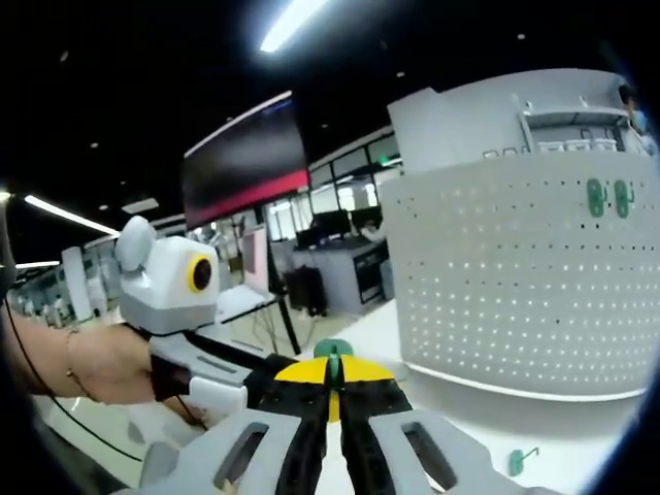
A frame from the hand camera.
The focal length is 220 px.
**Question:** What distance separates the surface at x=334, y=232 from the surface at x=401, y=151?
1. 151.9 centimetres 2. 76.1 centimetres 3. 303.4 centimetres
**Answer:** 1

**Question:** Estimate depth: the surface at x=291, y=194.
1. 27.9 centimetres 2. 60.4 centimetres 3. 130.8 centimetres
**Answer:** 2

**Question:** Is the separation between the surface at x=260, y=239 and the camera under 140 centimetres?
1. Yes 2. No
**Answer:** 1

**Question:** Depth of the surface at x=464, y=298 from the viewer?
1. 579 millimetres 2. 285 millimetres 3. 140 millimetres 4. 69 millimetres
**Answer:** 2

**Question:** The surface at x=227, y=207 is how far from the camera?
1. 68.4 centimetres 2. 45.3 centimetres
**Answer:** 1

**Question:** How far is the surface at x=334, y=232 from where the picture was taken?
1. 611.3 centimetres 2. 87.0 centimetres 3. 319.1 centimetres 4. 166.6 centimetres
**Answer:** 3

